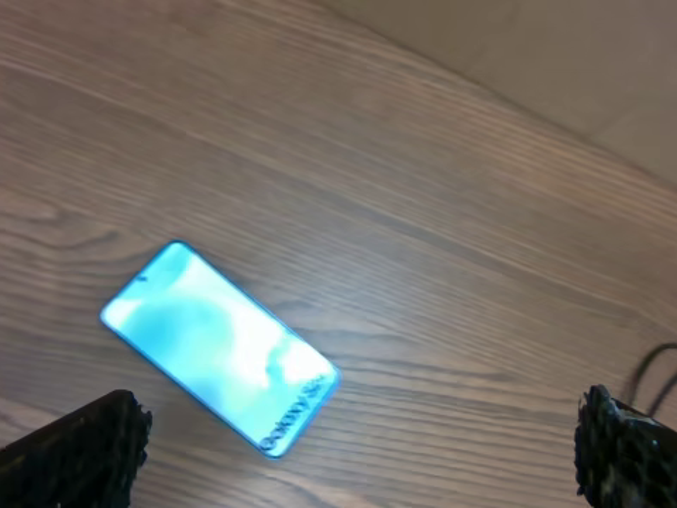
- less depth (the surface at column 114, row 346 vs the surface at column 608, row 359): surface at column 114, row 346
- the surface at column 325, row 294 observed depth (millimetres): 358
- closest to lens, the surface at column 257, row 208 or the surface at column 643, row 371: surface at column 257, row 208
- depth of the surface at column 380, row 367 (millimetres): 356
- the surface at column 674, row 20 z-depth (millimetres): 315
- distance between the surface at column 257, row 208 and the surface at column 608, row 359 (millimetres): 344
